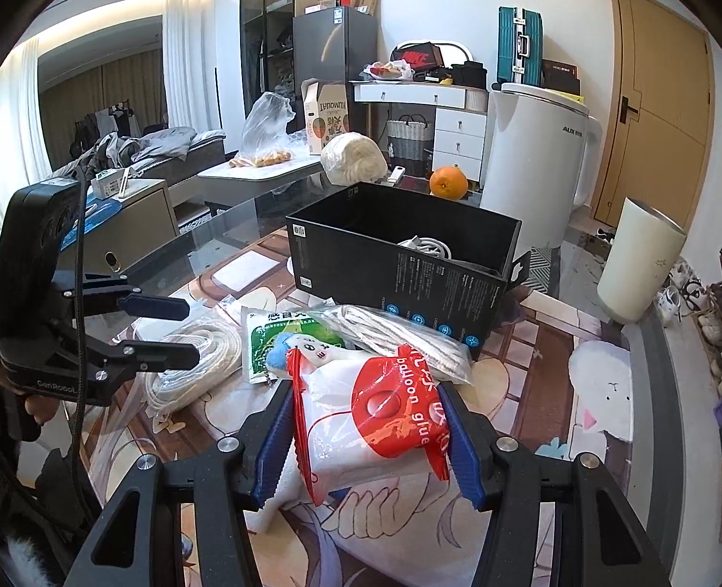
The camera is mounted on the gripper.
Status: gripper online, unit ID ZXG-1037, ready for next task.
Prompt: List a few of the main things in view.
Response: Gripper, packet, box, cables, orange, kettle, suitcase, door

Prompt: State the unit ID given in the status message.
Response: The unit ID is ZXG-1037.

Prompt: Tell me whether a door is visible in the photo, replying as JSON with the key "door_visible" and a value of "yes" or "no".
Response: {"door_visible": "yes"}

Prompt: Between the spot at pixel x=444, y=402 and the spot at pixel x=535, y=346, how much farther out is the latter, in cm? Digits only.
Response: 11.9

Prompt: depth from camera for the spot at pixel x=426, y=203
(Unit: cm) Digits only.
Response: 28.0

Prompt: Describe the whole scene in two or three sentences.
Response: A black gripper with blue pads holds a red-and-white packet over a table with a cartoon-patterned surface. An open black box, bundles of white cable, an orange and a large white kettle-shaped container are also on the table. Behind it is a lived-in room with a white desk, a teal suitcase, a fridge and a wooden door.

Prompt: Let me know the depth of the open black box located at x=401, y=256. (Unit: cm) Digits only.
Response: 19.3

